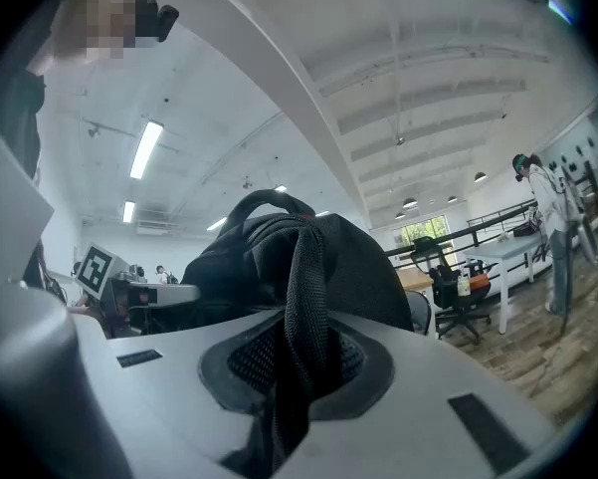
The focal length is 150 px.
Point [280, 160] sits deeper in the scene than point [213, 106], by 1.9 metres.
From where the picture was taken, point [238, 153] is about 2.7 metres away.
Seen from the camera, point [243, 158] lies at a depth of 3.1 metres.
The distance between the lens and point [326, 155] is 1.5 metres.
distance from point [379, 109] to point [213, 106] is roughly 3.1 metres
